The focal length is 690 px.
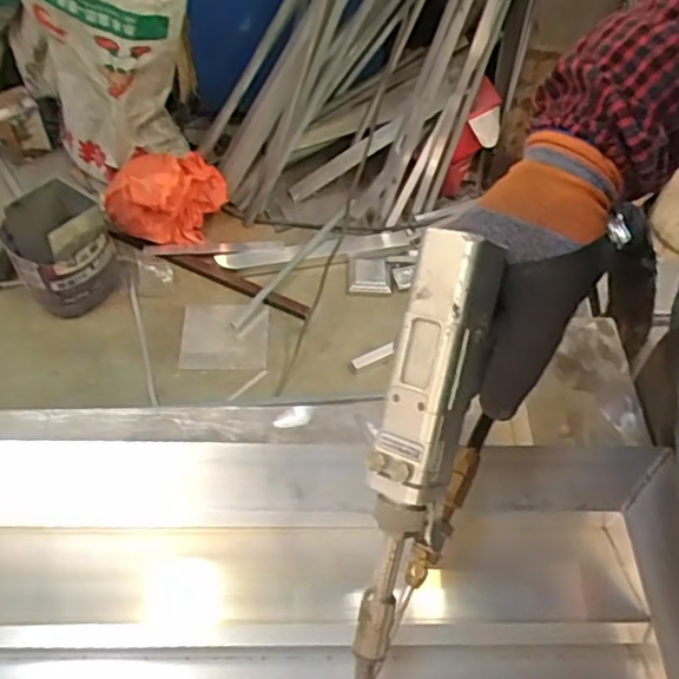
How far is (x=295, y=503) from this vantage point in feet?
1.518

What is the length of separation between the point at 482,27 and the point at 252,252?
29.29 inches

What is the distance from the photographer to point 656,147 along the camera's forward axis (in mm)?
358

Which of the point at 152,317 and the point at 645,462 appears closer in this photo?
the point at 645,462

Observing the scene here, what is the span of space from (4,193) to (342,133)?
0.865 metres

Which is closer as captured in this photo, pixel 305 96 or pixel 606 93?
pixel 606 93

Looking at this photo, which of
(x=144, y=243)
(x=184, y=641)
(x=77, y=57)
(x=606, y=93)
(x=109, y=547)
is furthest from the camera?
(x=144, y=243)

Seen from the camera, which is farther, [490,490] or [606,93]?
[490,490]

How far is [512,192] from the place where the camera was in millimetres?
376

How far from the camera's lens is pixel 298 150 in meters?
1.756

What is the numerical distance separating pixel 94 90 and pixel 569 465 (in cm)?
138.7

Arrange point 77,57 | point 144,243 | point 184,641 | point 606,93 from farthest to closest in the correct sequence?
1. point 144,243
2. point 77,57
3. point 184,641
4. point 606,93

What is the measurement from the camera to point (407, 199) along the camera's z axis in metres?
1.714

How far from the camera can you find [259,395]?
141.5 centimetres

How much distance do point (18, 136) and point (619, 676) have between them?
1755 millimetres

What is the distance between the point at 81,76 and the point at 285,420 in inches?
47.47

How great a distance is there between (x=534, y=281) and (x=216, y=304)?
4.193 ft

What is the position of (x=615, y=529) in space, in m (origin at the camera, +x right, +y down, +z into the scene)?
(0.194, 0.133, 0.482)

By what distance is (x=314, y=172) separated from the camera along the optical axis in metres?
1.747

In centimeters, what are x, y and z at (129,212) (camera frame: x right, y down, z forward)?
(-46.3, -27.9, 151.2)

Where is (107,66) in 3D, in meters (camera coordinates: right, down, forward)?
(-0.455, -0.536, 1.351)

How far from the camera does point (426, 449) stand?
33.1 centimetres

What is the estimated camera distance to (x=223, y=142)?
191.9 centimetres
